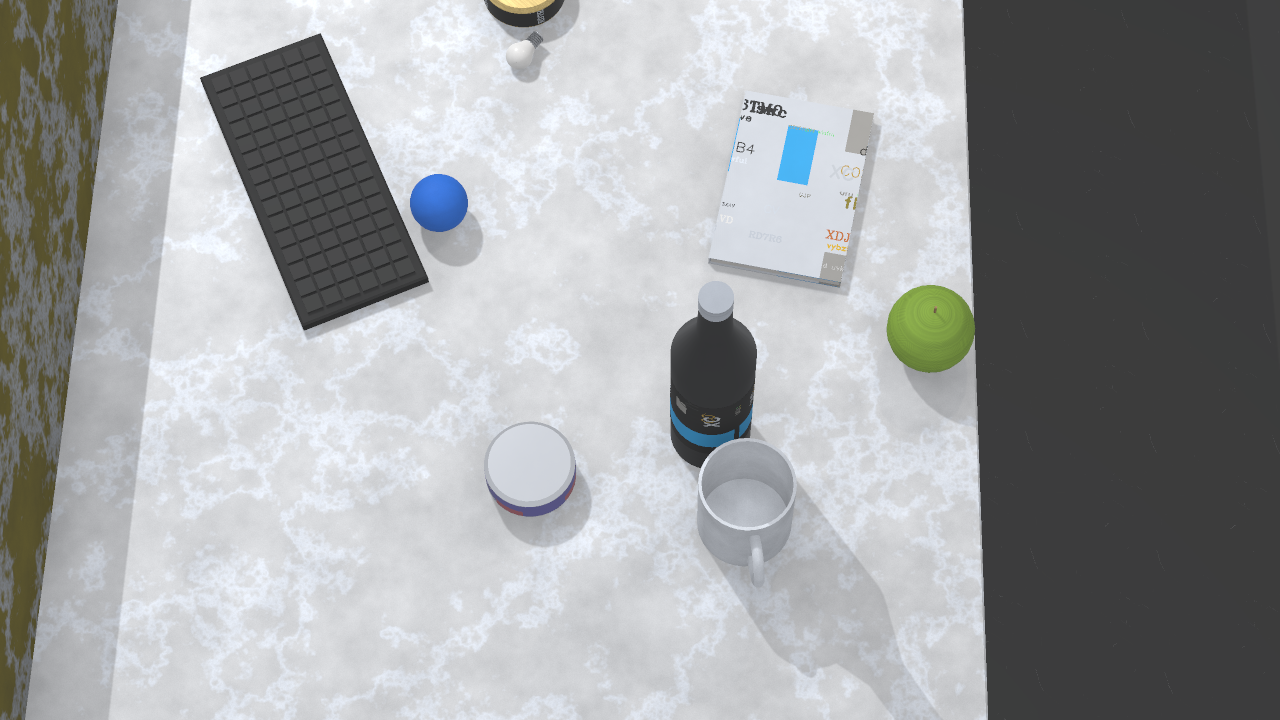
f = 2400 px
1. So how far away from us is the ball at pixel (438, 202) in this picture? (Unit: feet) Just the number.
7.6
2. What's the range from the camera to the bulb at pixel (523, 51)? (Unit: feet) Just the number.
7.9
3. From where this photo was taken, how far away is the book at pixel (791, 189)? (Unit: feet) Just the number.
7.7
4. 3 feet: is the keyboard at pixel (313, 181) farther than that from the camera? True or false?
True.
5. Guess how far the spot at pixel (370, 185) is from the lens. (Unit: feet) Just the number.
7.7
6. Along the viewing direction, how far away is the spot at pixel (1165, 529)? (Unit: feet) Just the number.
9.5
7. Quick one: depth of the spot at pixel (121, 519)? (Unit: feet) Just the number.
7.4
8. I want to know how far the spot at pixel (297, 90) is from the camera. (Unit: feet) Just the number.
7.9
